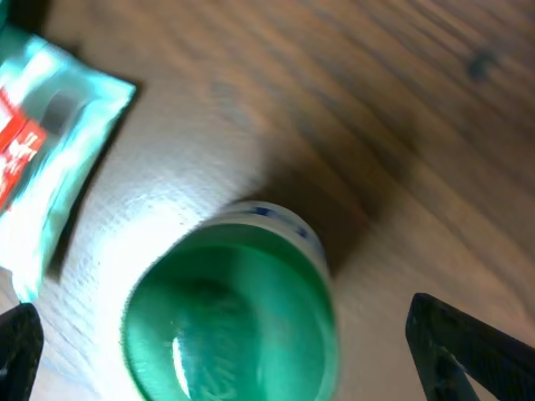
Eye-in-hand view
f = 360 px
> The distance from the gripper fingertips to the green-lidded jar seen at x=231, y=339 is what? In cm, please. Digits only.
0.5
